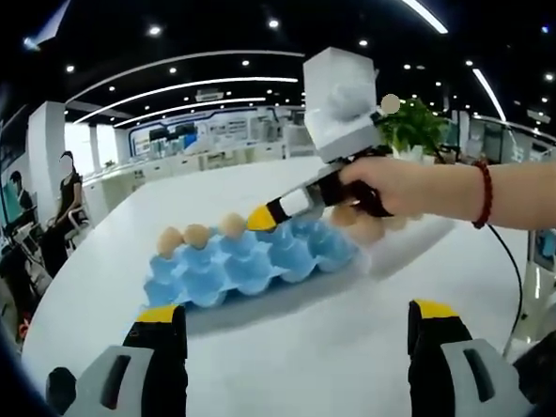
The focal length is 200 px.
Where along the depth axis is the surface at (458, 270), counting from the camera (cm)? It's 17.9 centimeters away.
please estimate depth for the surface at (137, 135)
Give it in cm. Roughly 486.2 centimeters.
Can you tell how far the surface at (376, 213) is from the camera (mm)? About 215 millimeters.
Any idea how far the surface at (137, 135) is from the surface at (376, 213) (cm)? My estimate is 692.9 centimeters.
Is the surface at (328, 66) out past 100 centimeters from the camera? yes
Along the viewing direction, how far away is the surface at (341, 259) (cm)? Depth: 20.9 centimeters.
